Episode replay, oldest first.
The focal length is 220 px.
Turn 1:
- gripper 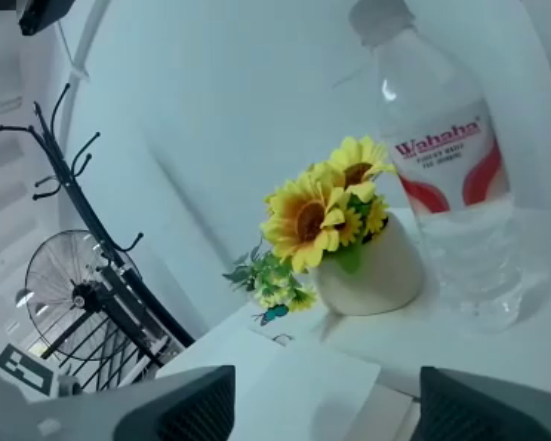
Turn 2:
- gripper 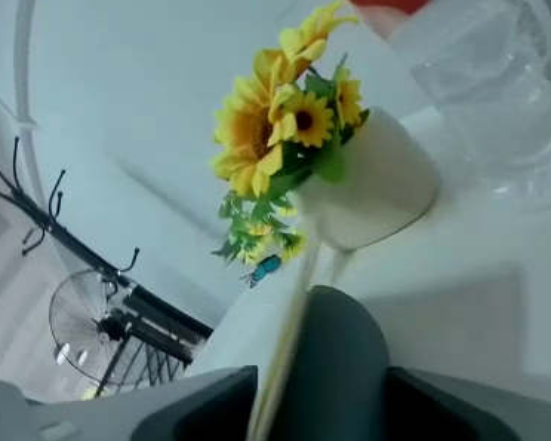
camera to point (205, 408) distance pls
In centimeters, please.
6.3
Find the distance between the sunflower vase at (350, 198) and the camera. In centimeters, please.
15.1
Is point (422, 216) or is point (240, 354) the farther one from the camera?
point (240, 354)
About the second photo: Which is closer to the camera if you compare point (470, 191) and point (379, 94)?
point (470, 191)
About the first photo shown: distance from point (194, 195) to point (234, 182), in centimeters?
24.0
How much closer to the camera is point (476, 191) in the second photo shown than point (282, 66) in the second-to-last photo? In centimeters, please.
45.1
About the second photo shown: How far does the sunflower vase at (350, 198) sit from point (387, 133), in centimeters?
5.4
